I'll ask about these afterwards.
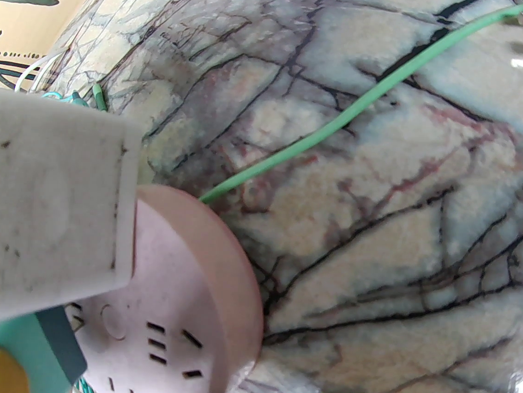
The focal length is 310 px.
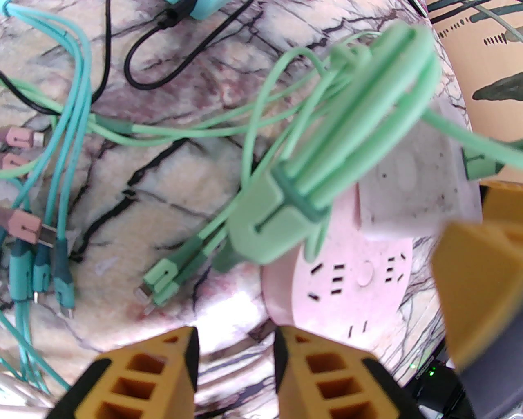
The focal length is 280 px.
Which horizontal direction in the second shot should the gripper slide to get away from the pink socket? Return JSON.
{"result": "left"}
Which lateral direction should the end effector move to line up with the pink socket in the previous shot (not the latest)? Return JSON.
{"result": "left"}
